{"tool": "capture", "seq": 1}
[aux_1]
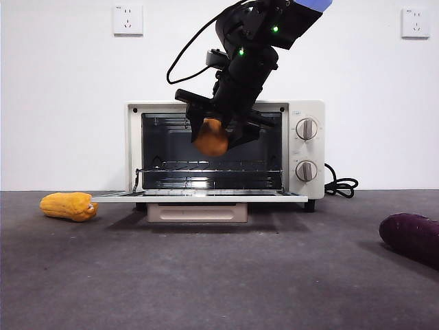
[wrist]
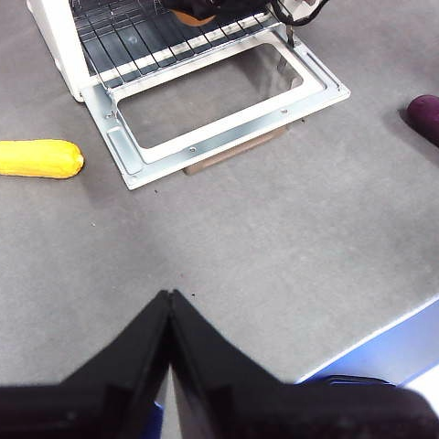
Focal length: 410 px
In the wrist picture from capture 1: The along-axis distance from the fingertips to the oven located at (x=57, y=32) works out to 37.1 cm.
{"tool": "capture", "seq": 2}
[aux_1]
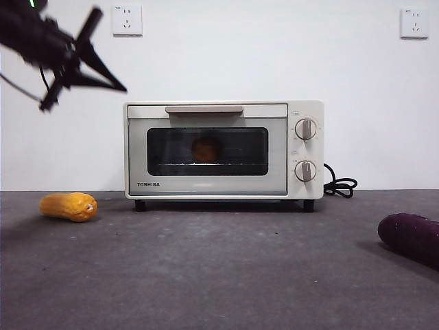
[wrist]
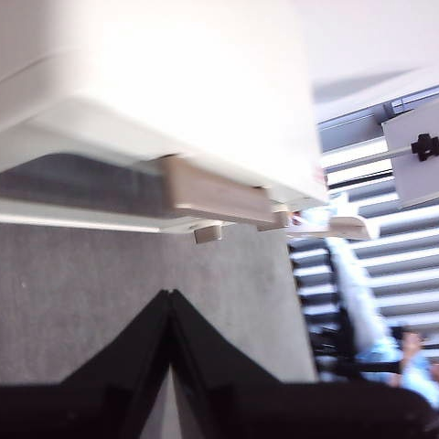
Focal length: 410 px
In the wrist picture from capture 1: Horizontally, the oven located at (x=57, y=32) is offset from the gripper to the left.
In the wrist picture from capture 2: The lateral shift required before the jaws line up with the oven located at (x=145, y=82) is 1.0 cm to the left.
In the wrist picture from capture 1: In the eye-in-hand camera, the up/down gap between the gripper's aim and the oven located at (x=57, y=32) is 10.2 cm up.
